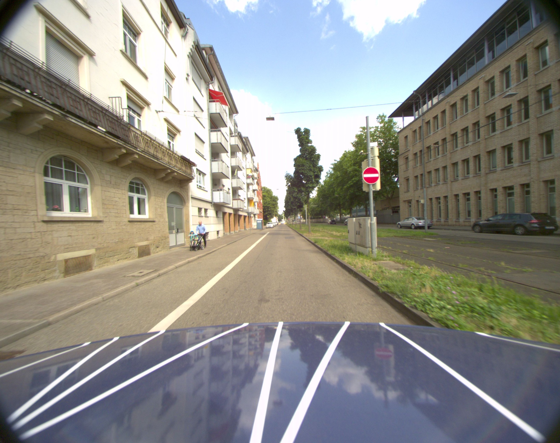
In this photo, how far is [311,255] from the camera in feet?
30.8

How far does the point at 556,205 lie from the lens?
1391cm

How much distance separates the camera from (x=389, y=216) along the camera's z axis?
35.9 metres

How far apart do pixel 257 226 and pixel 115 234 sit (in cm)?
4316

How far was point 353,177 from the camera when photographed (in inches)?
1456

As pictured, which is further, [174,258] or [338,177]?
[338,177]

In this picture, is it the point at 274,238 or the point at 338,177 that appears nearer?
the point at 274,238

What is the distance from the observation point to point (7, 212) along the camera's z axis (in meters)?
4.75

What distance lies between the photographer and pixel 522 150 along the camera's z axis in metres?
16.1

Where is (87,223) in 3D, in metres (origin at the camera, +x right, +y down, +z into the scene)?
(-6.52, 0.00, 6.61)

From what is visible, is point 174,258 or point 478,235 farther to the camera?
point 478,235

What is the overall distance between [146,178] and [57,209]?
373cm

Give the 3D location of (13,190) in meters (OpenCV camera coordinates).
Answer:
(-6.64, -0.83, 4.88)

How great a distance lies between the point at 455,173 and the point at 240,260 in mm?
26428

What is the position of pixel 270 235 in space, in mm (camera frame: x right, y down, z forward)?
(-1194, 1349, 23019)

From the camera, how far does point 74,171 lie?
6712mm

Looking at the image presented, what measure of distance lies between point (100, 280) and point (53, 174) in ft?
12.5

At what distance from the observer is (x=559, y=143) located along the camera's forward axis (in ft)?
44.8

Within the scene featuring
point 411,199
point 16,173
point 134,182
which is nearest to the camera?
point 16,173

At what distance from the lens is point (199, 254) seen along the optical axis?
10.7 metres

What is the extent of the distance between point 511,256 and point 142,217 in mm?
15893

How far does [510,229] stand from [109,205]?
872 inches

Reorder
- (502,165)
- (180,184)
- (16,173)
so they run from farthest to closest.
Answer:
(502,165), (180,184), (16,173)
